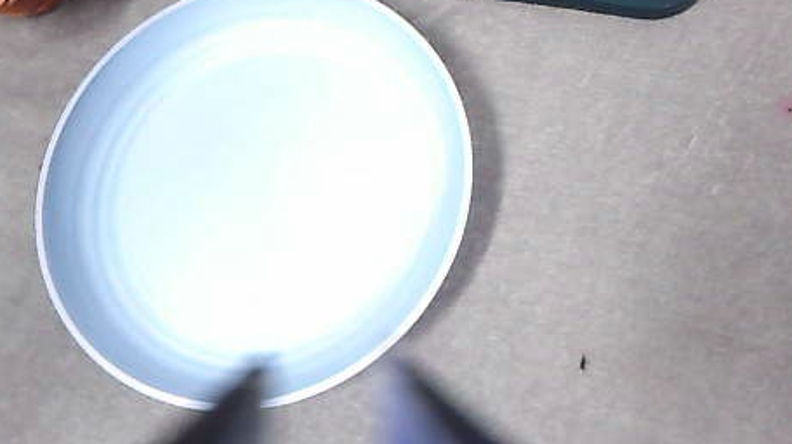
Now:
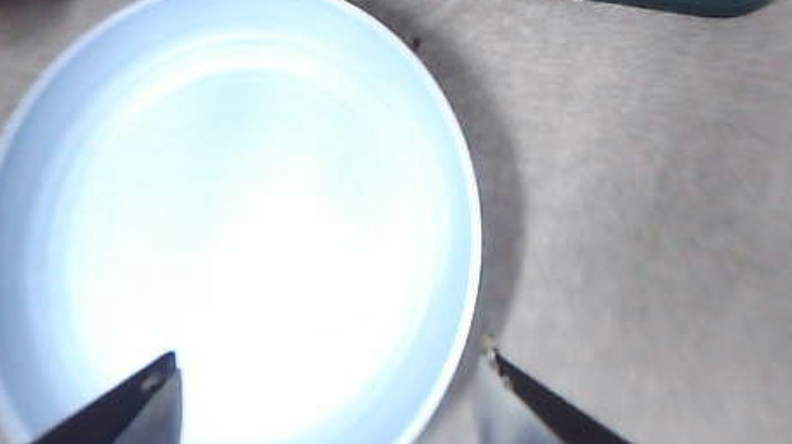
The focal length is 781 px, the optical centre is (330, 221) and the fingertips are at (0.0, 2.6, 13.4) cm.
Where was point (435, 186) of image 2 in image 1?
[432, 142]
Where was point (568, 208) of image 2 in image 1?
[536, 157]
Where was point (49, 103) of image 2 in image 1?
[110, 75]
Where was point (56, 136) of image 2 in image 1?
[114, 102]
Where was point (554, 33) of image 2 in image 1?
[525, 30]
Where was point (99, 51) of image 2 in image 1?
[156, 33]
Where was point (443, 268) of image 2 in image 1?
[438, 202]
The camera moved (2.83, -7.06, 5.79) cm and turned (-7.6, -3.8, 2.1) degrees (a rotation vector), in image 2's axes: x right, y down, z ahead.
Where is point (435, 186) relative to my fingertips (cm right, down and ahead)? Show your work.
Match in image 1: (432, 142)
Lens distortion: small
With the camera's turn undone = (432, 142) rotated by (7.6, 3.8, -2.1) degrees = (483, 29)
Parallax in y = 29 − 186 = -157 px
Pixels from centre = 29 − 221 = -192 px
Depth = (focal length × move down − pixels from centre × move ahead) ÷ parallax = (781 × (-7.06) − (-192) × 5.79) ÷ (-157) = (-5513.86 − (-1111.68)) ÷ (-157) = -4402.18 ÷ (-157) = 28.0 cm
Right of the camera = (x − centre x) × depth ÷ focal length = (435 − 330) × 28.0 ÷ 781 = 3.8 cm
Down from the camera = (y − centre y) × depth ÷ focal length = (186 − 221) × 28.0 ÷ 781 = -1.3 cm
From the fingertips = (right, down, depth) − fingertips = (3.8, -1.3, 28.0) − (0.0, 2.6, 13.4) = (3.8, -3.9, 14.6) cm
Between the fingers? no
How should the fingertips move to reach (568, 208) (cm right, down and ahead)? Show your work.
Match in image 1: (536, 157)
Lens distortion: small
With the camera's turn undone = (536, 157) rotated by (7.6, 3.8, -2.1) degrees = (593, 40)
Parallax in y = 40 − 208 = -168 px
Pixels from centre = 40 − 221 = -181 px
Depth = (focal length × move down − pixels from centre × move ahead) ÷ parallax = (781 × (-7.06) − (-181) × 5.79) ÷ (-168) = (-5513.86 − (-1047.99)) ÷ (-168) = -4465.87 ÷ (-168) = 26.6 cm
Right of the camera = (x − centre x) × depth ÷ focal length = (568 − 330) × 26.6 ÷ 781 = 8.1 cm
Down from the camera = (y − centre y) × depth ÷ focal length = (208 − 221) × 26.6 ÷ 781 = -0.4 cm
From the fingertips = (right, down, depth) − fingertips = (8.1, -0.4, 26.6) − (0.0, 2.6, 13.4) = (8.1, -3.0, 13.2) cm
Between the fingers? no
